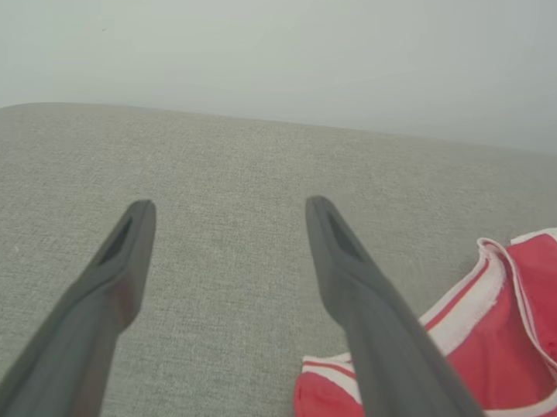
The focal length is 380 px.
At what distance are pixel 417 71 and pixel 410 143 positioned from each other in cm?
20.4

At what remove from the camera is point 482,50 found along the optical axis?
0.56 metres

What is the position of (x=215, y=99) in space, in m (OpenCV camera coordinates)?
(-0.106, -0.183, 0.617)

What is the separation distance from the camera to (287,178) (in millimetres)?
337

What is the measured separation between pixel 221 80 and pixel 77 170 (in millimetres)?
340

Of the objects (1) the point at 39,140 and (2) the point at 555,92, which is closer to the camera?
(1) the point at 39,140

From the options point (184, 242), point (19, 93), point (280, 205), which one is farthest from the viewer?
point (19, 93)

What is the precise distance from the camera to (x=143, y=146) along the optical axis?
364mm

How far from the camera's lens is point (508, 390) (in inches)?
7.86

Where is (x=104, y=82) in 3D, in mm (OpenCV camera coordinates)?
(-296, -215, 608)

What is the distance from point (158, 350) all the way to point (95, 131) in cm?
27.5

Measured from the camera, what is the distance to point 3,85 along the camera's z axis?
62.2 centimetres

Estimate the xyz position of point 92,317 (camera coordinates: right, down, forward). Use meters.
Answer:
(-0.034, 0.020, 0.067)

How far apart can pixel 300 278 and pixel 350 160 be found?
0.558 ft

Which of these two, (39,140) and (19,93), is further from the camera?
(19,93)

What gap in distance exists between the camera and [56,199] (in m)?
0.28

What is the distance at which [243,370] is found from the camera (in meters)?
0.20

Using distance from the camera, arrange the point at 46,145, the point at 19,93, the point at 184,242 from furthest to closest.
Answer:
the point at 19,93 → the point at 46,145 → the point at 184,242

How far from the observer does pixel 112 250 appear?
83 mm

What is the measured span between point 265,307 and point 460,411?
0.18 meters

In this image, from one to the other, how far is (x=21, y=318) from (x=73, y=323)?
18.3 cm

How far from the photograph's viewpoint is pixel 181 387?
0.19 metres

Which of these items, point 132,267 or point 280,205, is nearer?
point 132,267
